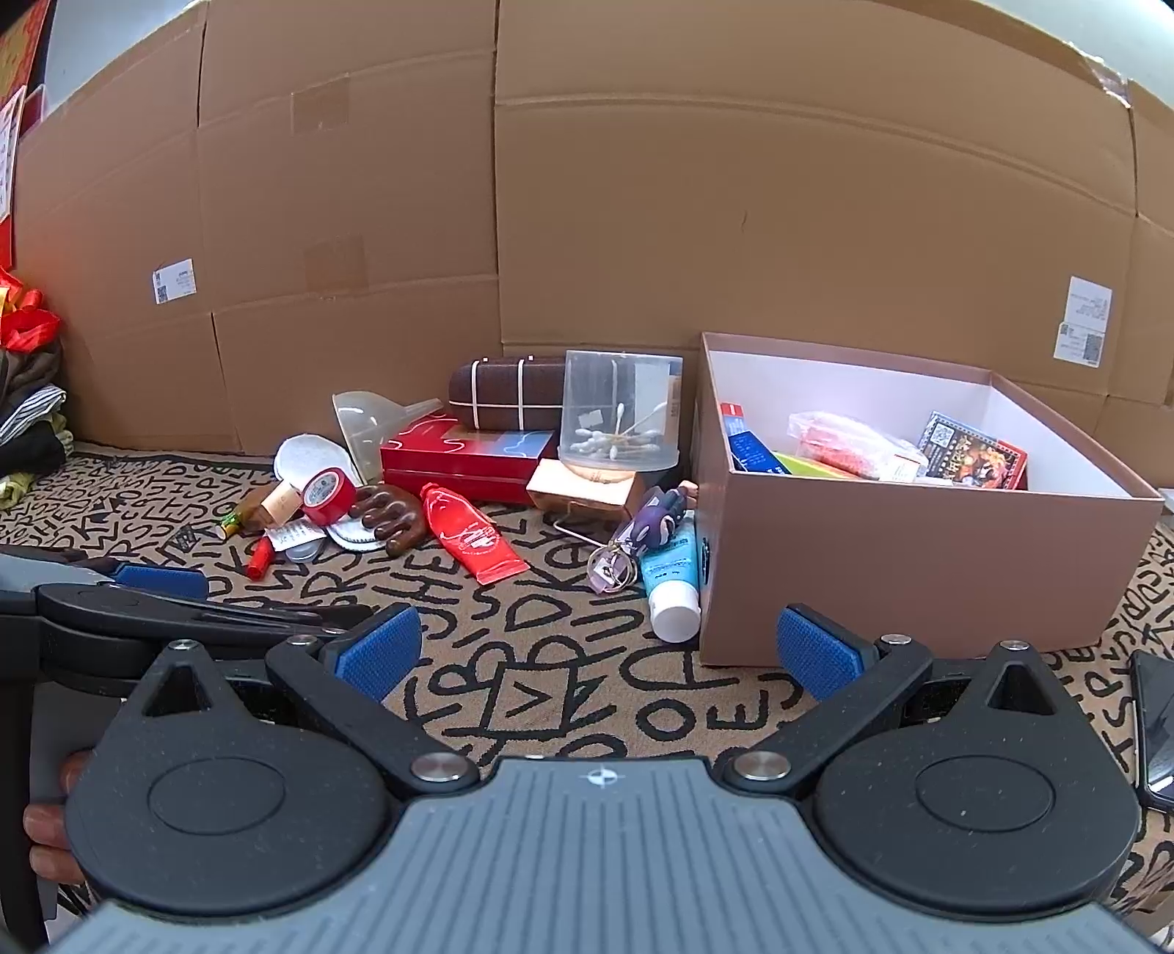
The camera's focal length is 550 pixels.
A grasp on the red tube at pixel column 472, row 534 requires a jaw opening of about 4.0cm.
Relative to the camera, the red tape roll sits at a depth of 39.8cm.
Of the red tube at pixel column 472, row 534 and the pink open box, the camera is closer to the pink open box.
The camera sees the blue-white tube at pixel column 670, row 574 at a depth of 32.7cm.
